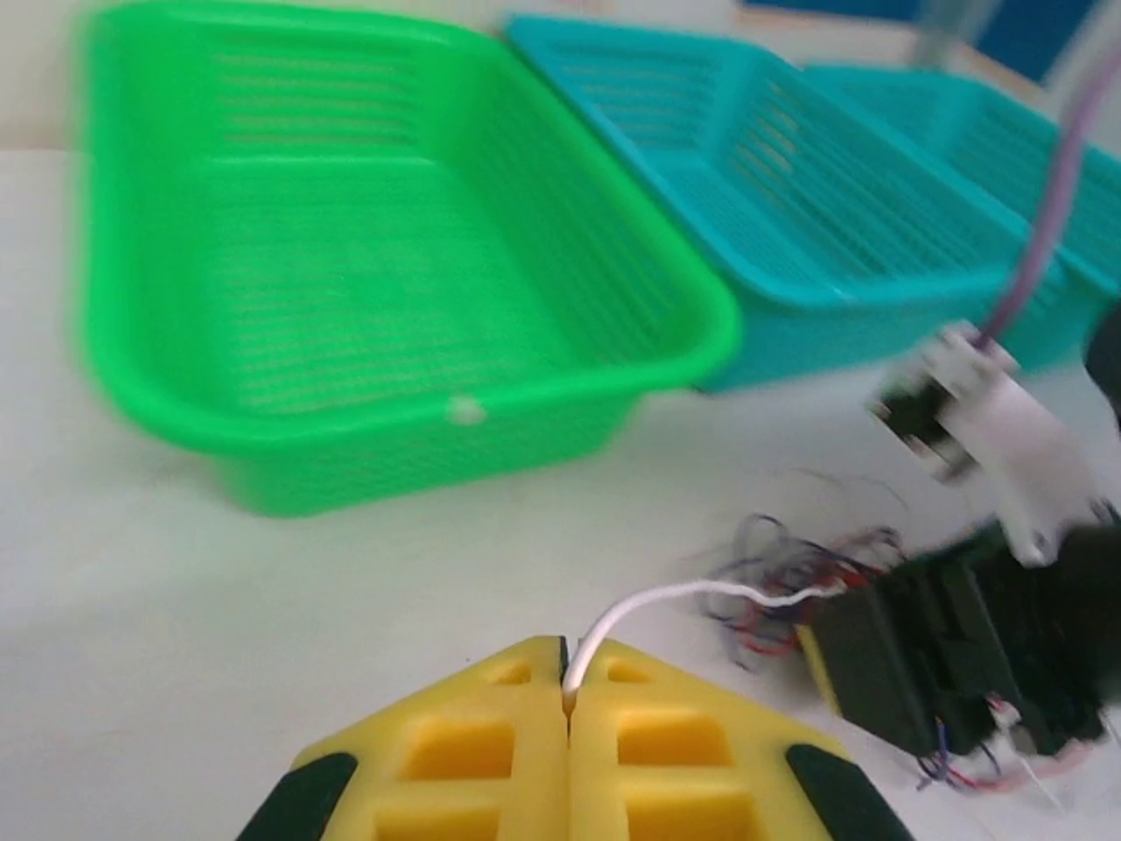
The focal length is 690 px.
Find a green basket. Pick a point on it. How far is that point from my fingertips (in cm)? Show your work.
Where the fingertips would meet: pixel (572, 675), depth ≈ 9.4 cm
Green basket: pixel (379, 279), depth ≈ 42.1 cm
Ahead = object depth - fingertip depth = 42.1 - 9.4 = 32.7 cm
Right of the fingertips ≈ -11.3 cm
Down from the fingertips ≈ -12.0 cm
Total distance = √(ahead² + right² + down²) = √(32.7² + (-11.3)² + (-12.0)²) = 36.6 cm
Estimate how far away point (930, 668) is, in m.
0.22
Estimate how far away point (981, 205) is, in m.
0.46
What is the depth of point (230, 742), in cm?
23.8
